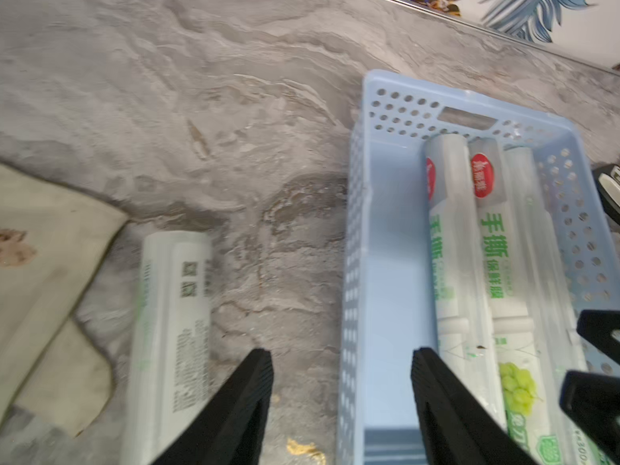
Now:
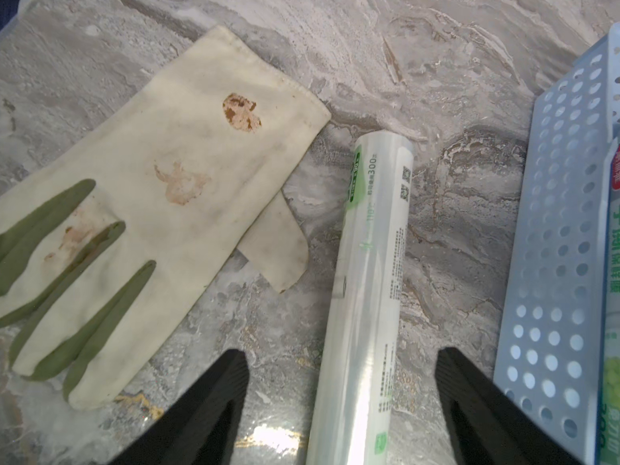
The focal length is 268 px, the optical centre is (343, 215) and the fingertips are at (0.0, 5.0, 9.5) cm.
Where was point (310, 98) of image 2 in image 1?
[96, 206]
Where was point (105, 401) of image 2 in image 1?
out of view
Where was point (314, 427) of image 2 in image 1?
out of view
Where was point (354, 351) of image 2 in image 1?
out of view
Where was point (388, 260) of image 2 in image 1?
[168, 371]
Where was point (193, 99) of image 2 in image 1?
out of view
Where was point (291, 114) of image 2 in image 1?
[72, 231]
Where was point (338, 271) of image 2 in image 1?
[126, 396]
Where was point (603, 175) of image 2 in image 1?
[365, 213]
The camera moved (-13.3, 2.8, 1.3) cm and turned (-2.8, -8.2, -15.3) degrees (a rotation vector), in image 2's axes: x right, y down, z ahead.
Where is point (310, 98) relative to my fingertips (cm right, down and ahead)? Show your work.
Same point in image 1: (96, 206)
Lens distortion: small
With the camera's turn undone = (96, 206) rotated by (2.8, 8.2, 15.3) degrees = (168, 141)
Disparity in x = 168 - 310 = -142 px
Pixels from centre = 168 - 343 = -175 px
Depth = (focal length * move right - pixels from centre * move ahead) / disparity = (268 * (-13.3) - (-175) * 1.3) / (-142) = (-3564.4 - (-227.5)) / (-142) = -3336.9 / (-142) = 23.5 cm
Right of the camera: about -2.8 cm
Down from the camera: about -9.6 cm
From the fingertips = (right, down, depth) - fingertips = (-2.8, -9.6, 23.5) - (0.0, 5.0, 9.5) = (-2.8, -14.6, 14.0) cm
Between the fingers? no
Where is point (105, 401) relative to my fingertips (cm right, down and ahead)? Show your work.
Same point in image 1: out of view, so can't triangulate
Depth: about 16.6 cm
Right of the camera: about -14.7 cm
Down from the camera: about 10.9 cm
From the fingertips = (right, down, depth) - fingertips = (-14.7, 10.9, 16.6) - (0.0, 5.0, 9.5) = (-14.7, 5.9, 7.1) cm
Between the fingers? no
